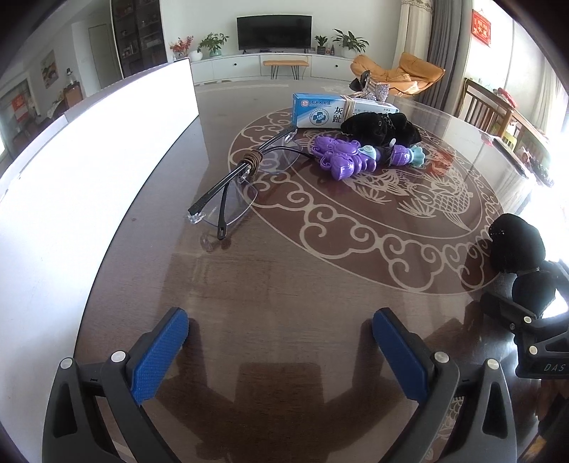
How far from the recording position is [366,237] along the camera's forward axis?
144 millimetres

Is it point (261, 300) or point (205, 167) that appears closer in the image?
point (261, 300)

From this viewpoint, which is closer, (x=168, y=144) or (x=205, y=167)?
(x=205, y=167)

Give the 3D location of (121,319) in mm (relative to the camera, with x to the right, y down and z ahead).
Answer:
(-102, 47, 109)

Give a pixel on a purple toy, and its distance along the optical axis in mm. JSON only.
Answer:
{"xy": [341, 160], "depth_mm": 165}

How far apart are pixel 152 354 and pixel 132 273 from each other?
0.08m

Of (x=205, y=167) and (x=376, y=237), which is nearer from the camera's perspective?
(x=376, y=237)

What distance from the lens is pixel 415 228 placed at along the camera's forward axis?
0.15m

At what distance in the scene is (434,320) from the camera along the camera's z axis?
10.7 cm

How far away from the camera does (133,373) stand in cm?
5.5

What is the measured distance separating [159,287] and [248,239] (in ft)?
0.22

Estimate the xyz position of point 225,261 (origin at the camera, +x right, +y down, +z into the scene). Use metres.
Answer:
(-0.033, 0.009, 0.134)

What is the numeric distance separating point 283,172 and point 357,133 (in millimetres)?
101

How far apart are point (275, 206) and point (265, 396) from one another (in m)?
0.12

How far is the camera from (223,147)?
21.3 cm

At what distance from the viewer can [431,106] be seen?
165.3 cm

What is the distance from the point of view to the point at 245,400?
3.46 inches

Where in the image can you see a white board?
(89, 160)

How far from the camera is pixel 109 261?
133mm
